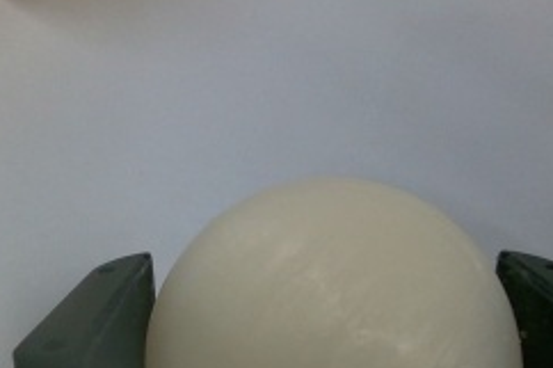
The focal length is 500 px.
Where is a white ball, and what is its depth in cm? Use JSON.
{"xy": [332, 346], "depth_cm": 6.7}
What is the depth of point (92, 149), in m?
0.141
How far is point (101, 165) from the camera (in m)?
0.139
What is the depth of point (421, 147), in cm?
13.0
